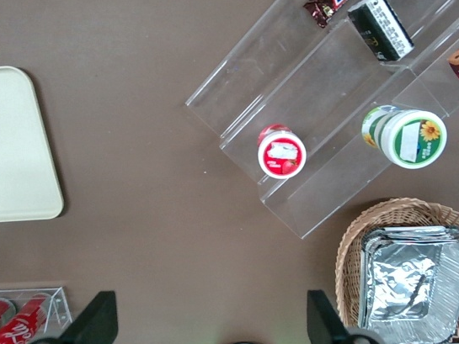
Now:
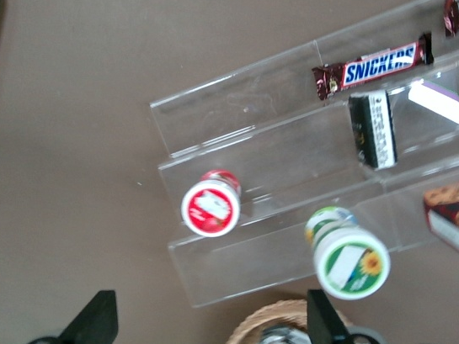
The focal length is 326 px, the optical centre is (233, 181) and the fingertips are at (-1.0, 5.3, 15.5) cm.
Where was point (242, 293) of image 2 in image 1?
[334, 209]
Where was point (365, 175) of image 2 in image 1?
[391, 70]
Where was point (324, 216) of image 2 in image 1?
[373, 117]
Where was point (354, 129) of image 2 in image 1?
[364, 37]
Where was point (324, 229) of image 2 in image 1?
[379, 125]
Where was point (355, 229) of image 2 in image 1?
[404, 112]
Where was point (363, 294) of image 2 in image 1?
[434, 157]
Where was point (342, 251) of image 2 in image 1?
[402, 132]
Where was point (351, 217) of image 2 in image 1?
[395, 107]
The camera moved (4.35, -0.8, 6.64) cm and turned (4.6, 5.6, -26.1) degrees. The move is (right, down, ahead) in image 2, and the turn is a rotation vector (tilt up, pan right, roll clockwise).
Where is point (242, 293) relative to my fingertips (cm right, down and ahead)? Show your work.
In image 1: (334, 209)
Lens distortion: small
Corrected for the turn = (334, 209) rotated by (-4.6, -5.6, 26.1) degrees = (274, 268)
Shift in x = 274 - 242 = 32 px
Pixels from centre = 274 - 233 = 41 px
Depth = (focal length * move right - pixels from centre * move ahead) / shift = (326 * 4.35 - 41 * 6.64) / 32 = (1418.1 - 272.24) / 32 = 1145.86 / 32 = 35.8 cm
Right of the camera = (x - centre x) * depth / focal length = (242 - 233) * 35.8 / 326 = 1.0 cm
Down from the camera = (y - centre y) * depth / focal length = (293 - 181) * 35.8 / 326 = 12.3 cm
From the fingertips = (right, down, depth) - fingertips = (1.0, 12.3, 35.8) - (-1.0, 5.3, 15.5) = (2.0, 7.0, 20.3) cm
Between the fingers? no
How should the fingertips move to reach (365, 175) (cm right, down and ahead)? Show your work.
In image 1: (391, 70)
Lens distortion: small, but the parallax is too slight for a reliable depth
Depth ≈ 35.4 cm
Right of the camera = (x - centre x) * depth / focal length = (365 - 233) * 35.4 / 326 = 14.3 cm
Down from the camera = (y - centre y) * depth / focal length = (175 - 181) * 35.4 / 326 = -0.7 cm
From the fingertips = (right, down, depth) - fingertips = (14.3, -0.7, 35.4) - (-1.0, 5.3, 15.5) = (15.3, -6.0, 19.9) cm
Between the fingers? no
